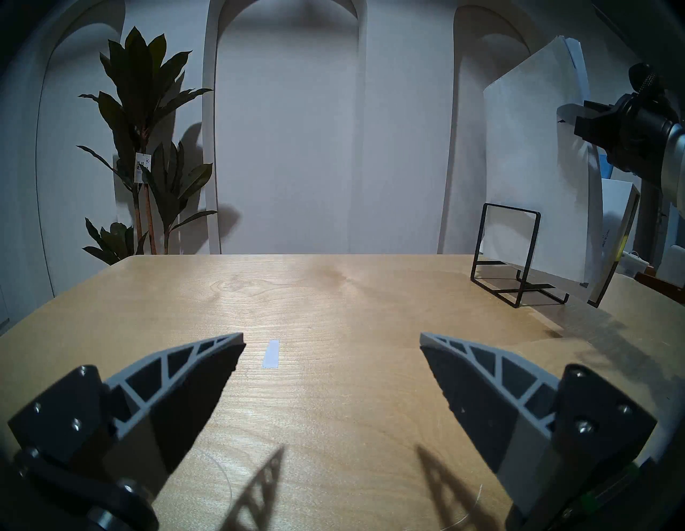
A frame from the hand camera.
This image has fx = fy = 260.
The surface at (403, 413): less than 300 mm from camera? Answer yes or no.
yes
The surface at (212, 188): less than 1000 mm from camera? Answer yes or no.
no
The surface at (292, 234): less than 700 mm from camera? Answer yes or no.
no
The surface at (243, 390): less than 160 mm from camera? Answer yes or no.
no
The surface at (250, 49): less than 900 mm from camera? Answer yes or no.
no
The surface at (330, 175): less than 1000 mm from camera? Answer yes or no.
no
